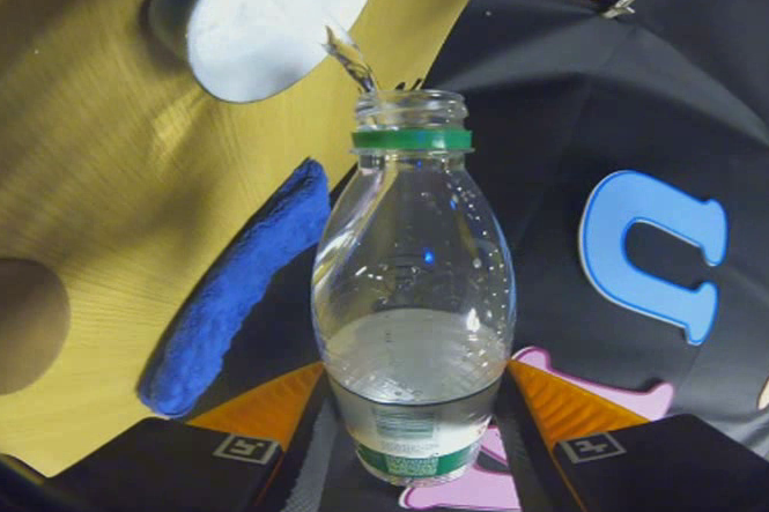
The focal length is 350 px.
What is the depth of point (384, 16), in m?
0.26
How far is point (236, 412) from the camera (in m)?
0.09
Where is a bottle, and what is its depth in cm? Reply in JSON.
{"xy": [411, 273], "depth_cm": 9.5}
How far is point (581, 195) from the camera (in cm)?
53.9
